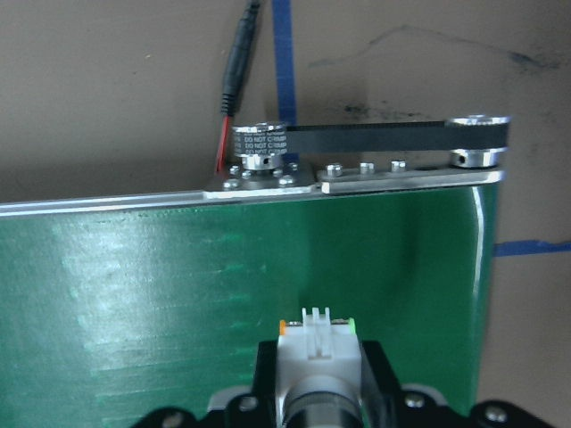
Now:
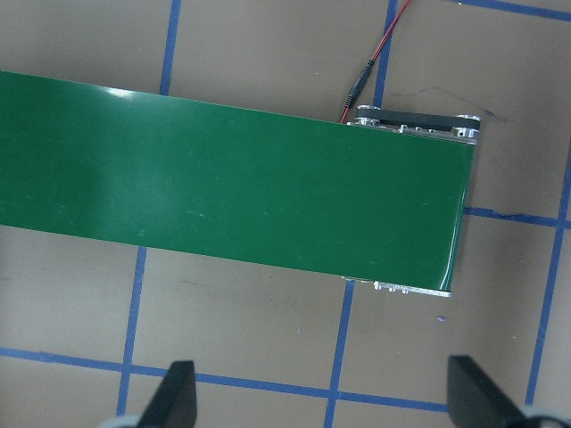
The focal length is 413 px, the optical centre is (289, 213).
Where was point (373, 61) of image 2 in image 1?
[256, 4]
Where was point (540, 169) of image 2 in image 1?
out of view
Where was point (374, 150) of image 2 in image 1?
[279, 238]
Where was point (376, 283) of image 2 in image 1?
out of view
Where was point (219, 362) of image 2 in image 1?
out of view
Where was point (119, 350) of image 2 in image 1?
out of view
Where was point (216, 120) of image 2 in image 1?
out of view
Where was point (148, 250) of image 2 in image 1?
out of view
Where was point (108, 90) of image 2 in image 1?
out of view
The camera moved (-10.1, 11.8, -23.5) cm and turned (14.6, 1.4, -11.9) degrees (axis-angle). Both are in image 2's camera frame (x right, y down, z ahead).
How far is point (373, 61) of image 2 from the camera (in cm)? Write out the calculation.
In image 1: (256, 4)
Lens distortion: small
With the camera's turn undone = (256, 4) rotated by (-14.6, -1.4, 11.9) degrees = (279, 120)
Parallax in x = 279 - 373 = -94 px
Pixels from centre = 279 - 289 = -10 px
Depth = (focal length * move right - pixels from centre * move ahead) / parallax = (413 * (-10.1) - (-10) * (-23.5)) / (-94) = (-4171.3 - 235) / (-94) = -4406.3 / (-94) = 46.9 cm
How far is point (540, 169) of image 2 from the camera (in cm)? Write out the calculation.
In image 1: out of view, so can't triangulate
Estimated depth ≈ 48.5 cm
